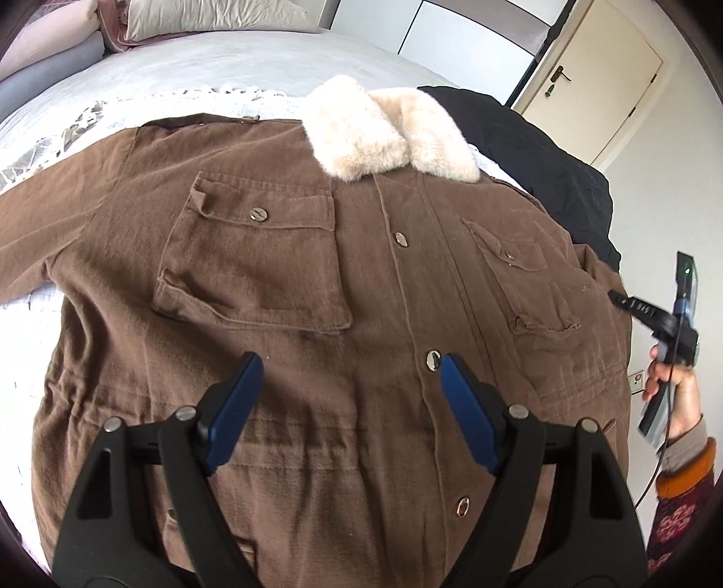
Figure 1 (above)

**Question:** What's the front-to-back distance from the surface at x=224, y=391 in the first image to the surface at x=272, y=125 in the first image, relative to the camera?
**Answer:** 17.7 centimeters.

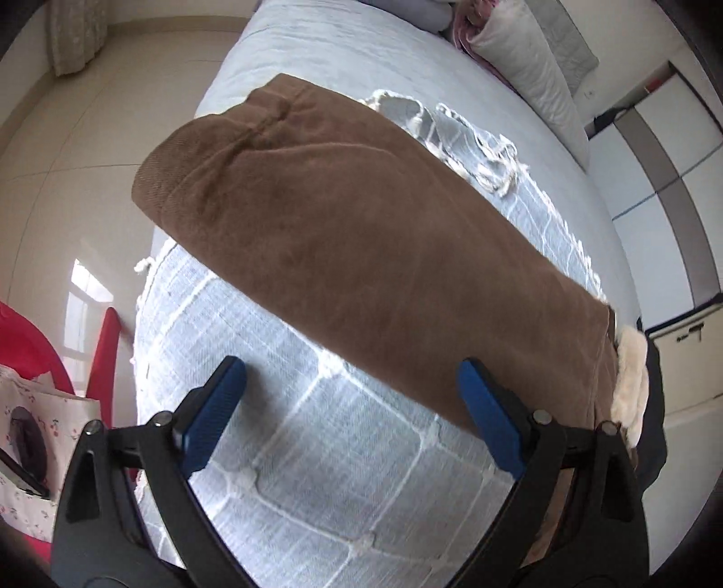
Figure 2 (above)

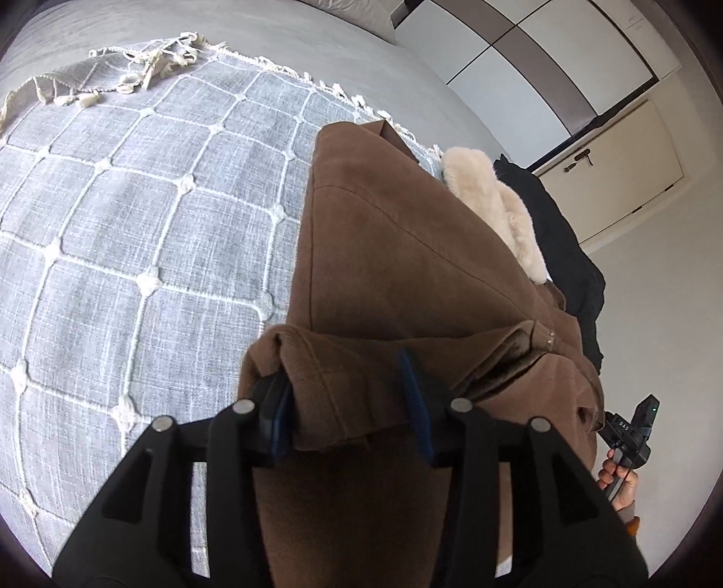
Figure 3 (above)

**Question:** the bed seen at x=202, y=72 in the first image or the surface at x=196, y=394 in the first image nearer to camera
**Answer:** The surface at x=196, y=394 in the first image.

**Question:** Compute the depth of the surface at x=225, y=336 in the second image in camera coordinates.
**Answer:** 10.8 centimeters.

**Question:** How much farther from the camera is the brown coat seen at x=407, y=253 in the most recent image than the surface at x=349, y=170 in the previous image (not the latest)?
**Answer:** 4.4 centimeters.

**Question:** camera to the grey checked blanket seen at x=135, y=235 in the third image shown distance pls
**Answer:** 12.7 centimeters.

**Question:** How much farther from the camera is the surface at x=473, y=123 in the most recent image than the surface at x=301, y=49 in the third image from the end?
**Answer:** 35.5 centimeters.

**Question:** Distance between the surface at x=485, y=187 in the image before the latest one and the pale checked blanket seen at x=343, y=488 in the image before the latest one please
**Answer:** 25.9 centimeters.

